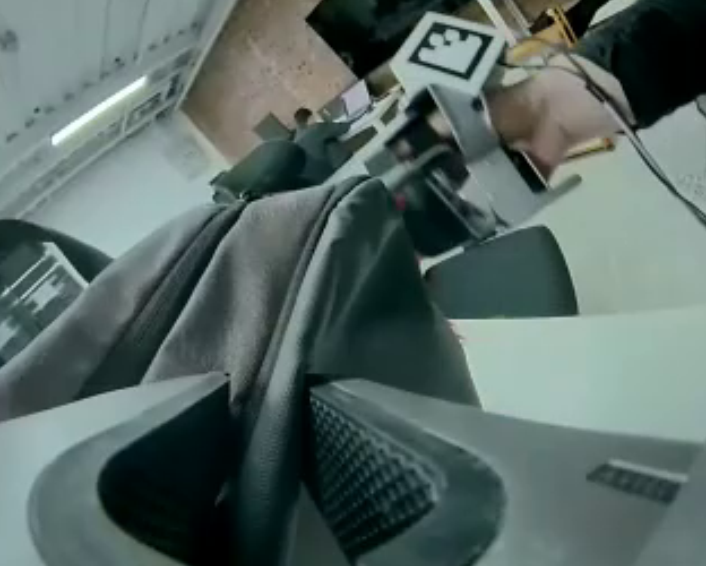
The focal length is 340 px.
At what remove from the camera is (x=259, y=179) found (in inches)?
35.56

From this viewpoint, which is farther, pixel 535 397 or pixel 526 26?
pixel 526 26

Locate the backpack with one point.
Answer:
(283,404)

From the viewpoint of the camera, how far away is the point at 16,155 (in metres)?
2.102

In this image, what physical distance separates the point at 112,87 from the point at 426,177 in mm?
4059

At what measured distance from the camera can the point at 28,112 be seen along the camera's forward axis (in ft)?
6.446

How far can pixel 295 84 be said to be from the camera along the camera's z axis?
132.92 inches

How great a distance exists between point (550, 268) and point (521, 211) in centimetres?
84.6

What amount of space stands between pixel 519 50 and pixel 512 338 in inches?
75.77

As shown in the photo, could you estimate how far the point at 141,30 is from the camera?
239.1 centimetres

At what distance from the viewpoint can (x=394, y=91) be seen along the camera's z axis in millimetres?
2728

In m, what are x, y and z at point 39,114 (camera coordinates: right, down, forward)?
(-3.024, -1.558, 2.153)

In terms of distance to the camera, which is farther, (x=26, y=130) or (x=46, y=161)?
(x=46, y=161)

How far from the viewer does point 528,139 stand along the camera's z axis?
0.219m

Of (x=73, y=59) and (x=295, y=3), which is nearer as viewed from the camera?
(x=73, y=59)

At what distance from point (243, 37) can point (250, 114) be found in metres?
1.109

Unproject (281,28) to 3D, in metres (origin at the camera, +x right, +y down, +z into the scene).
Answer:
(-0.620, -2.603, 2.841)

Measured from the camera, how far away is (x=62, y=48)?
1675 millimetres
